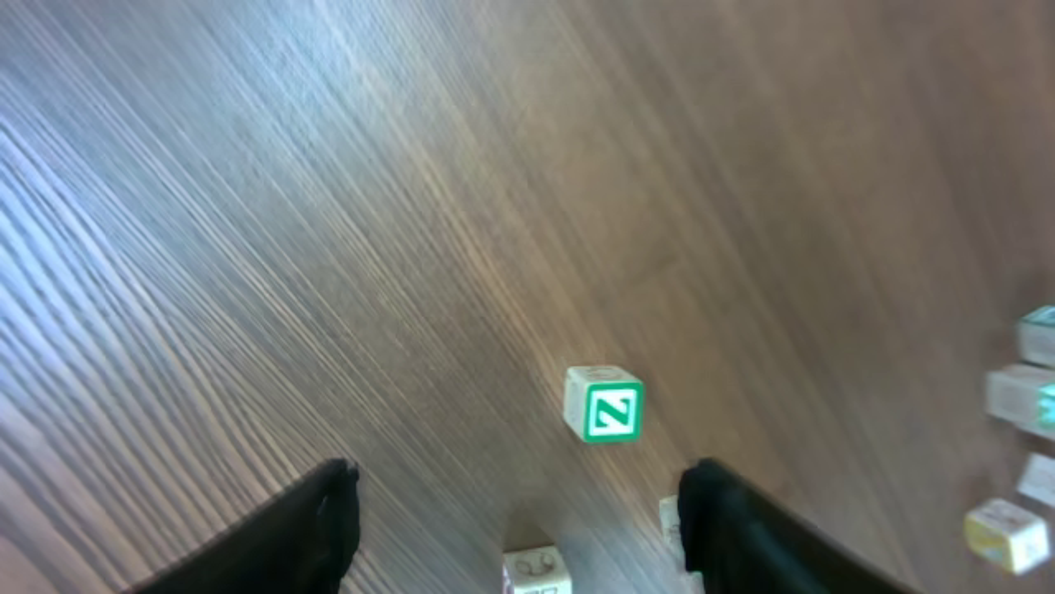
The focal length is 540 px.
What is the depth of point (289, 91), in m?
0.235
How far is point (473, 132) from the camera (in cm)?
25.6
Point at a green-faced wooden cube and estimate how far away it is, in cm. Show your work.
Pixel: (602, 388)
Edges: (564, 405), (643, 405)
Apparent span = 643 - 564 = 79 px
Real span ≈ 4.0 cm
Distance = focal length * real span / apparent span = 540 * 4.0 / 79 = 27.3 cm
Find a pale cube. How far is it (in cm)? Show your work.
Pixel: (1006, 530)
Edges: (995, 561), (1021, 508)
Apparent span = sqrt((1021 - 995)^2 + (561 - 508)^2) = 59 px
Real span ≈ 4.1 cm
Distance = focal length * real span / apparent span = 540 * 4.1 / 59 = 37.5 cm
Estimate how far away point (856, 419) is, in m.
0.340
